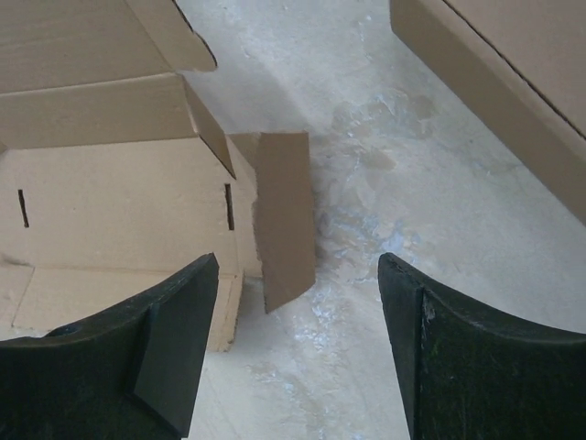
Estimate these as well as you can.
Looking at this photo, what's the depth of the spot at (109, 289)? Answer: 27.0 cm
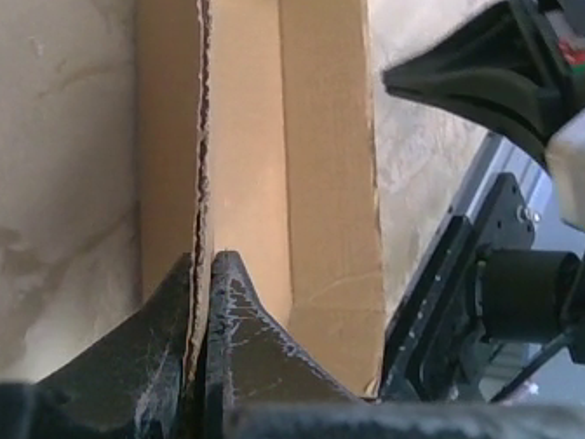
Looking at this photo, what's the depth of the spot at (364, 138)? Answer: 32.5 cm
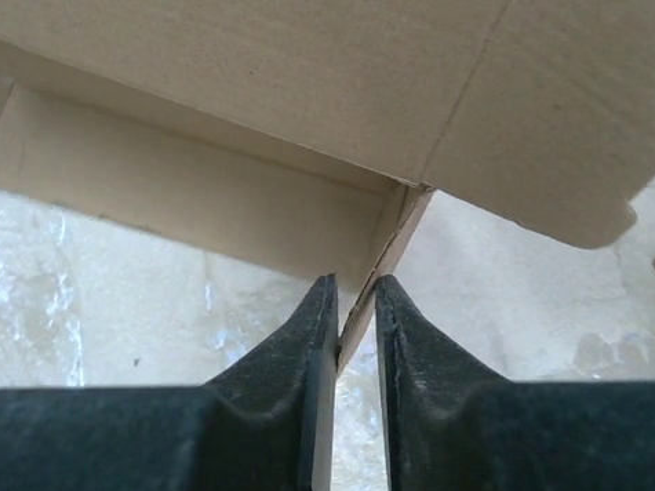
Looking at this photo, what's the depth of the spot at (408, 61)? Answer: 11.0 cm
